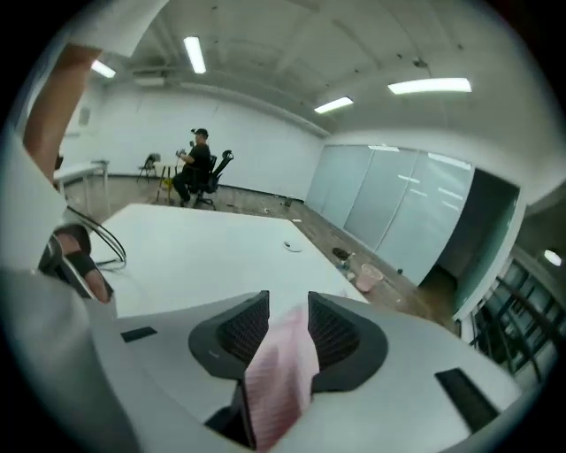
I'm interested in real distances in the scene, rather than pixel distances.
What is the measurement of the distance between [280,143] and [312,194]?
6.053 ft

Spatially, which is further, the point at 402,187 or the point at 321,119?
the point at 321,119

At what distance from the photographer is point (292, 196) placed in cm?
369.8

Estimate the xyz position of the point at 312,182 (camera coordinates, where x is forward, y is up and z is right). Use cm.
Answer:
(331.0, 122.5, 68.3)

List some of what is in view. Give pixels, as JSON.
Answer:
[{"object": "seated person", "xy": [195, 163]}]

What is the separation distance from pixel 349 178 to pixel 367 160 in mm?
554

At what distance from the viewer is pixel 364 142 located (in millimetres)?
2413

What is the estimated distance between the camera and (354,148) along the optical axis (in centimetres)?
257.3

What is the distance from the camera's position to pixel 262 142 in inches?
131.28

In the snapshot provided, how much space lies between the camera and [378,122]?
2.111 m

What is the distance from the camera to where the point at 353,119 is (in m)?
2.434

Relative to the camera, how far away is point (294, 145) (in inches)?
135.57

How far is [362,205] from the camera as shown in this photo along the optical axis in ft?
8.703

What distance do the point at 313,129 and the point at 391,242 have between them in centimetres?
334.0

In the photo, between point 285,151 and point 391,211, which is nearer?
point 391,211

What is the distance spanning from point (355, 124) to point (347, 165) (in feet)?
3.483

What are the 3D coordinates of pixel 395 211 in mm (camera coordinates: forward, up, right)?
(2199, 363, 2154)

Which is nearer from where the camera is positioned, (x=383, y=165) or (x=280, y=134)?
(x=383, y=165)
